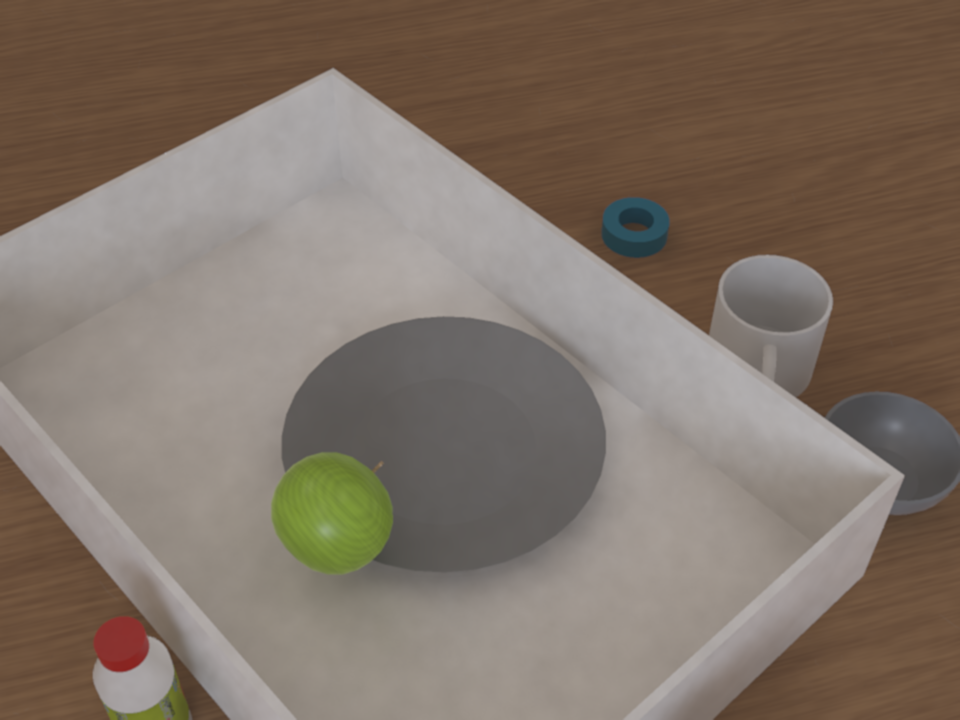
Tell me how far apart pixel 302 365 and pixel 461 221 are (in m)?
0.18

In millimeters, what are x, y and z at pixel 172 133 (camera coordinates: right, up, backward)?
(-301, 222, -1256)

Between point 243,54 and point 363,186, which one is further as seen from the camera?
point 243,54

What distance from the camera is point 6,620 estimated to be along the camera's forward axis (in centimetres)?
89.6

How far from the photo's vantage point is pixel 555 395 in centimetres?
101.1

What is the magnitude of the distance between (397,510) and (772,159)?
537 mm

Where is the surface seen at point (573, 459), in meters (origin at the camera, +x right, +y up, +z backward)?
(0.071, -0.075, -0.969)

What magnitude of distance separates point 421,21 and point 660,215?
0.40 meters

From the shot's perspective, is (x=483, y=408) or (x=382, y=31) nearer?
(x=483, y=408)

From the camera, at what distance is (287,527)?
0.84 metres

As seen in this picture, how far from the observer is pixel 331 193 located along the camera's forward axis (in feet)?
3.91

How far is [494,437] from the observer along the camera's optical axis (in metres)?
0.99

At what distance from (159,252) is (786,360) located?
20.89 inches

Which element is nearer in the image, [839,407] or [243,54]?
[839,407]

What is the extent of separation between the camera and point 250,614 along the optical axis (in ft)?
2.94

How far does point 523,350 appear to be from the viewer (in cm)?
103.7

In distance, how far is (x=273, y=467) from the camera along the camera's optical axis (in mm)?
981
